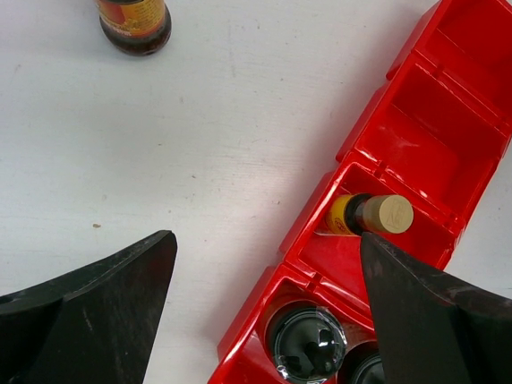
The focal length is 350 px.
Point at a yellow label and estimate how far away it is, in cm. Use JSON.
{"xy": [336, 224], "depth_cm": 31.2}
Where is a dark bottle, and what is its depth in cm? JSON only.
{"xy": [135, 15], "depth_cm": 28.7}
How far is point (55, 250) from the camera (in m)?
0.336
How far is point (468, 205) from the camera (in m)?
0.392
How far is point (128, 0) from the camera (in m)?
0.261
